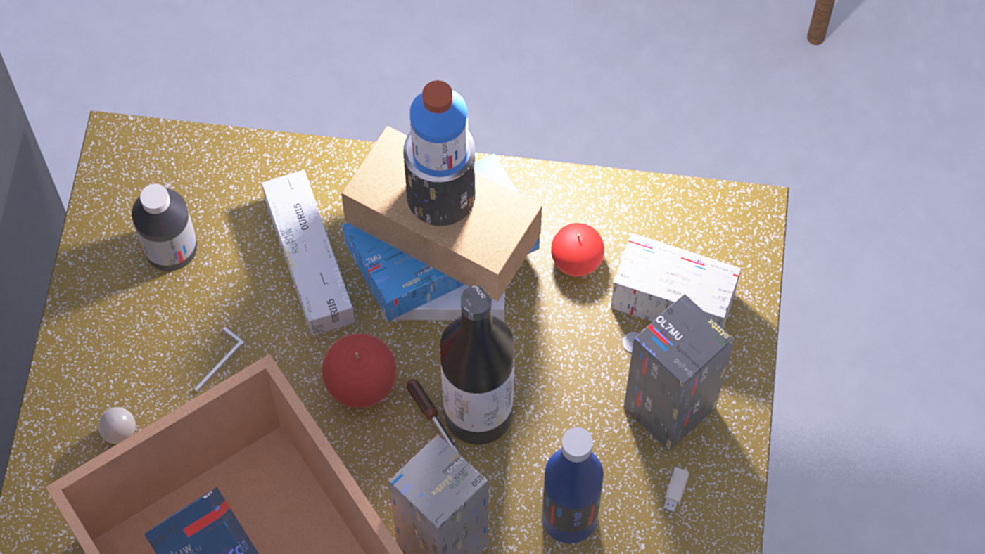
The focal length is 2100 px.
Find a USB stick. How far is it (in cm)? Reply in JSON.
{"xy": [675, 488], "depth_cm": 225.7}
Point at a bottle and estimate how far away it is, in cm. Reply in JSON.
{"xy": [572, 488], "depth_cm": 210.0}
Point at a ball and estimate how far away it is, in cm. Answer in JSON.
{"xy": [116, 424], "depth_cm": 225.6}
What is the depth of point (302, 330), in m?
2.345
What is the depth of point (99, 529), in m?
2.227
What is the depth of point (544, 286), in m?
2.368
